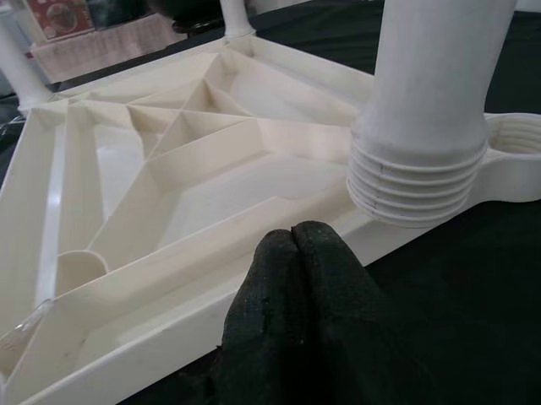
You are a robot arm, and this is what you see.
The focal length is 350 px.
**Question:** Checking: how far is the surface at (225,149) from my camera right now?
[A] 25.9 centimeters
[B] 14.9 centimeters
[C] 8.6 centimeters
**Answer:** A

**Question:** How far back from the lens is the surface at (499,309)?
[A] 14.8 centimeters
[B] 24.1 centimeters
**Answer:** A

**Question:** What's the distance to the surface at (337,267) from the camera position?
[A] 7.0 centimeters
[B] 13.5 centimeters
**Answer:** A

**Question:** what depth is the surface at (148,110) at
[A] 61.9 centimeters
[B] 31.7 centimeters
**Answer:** B

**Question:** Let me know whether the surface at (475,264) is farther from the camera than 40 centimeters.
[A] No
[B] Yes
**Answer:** A

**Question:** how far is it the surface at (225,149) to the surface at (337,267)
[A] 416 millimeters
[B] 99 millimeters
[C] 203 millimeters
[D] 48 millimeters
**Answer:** C

